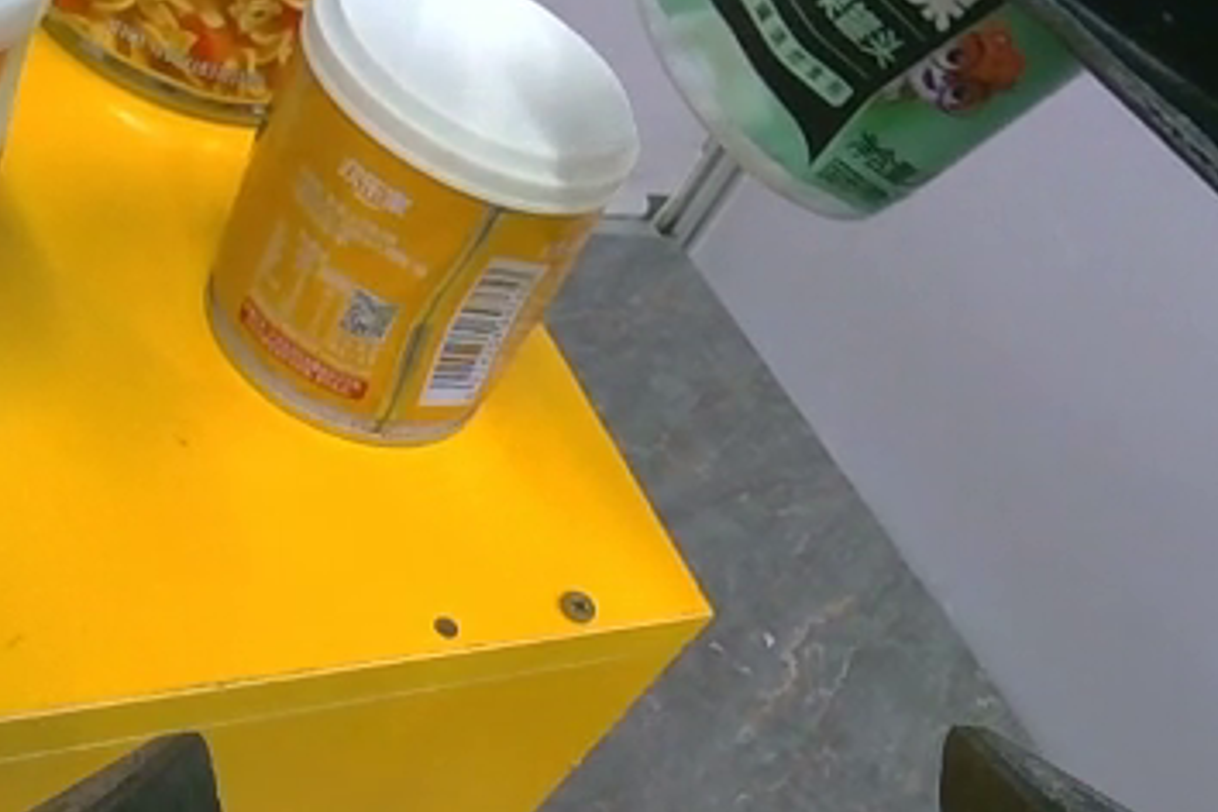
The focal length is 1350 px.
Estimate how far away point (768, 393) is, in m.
1.048
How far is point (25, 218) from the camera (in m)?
0.270
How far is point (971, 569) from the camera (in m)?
1.009
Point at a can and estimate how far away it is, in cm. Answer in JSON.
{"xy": [452, 139], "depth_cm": 22.9}
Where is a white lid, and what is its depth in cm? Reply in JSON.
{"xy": [459, 70], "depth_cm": 23.8}
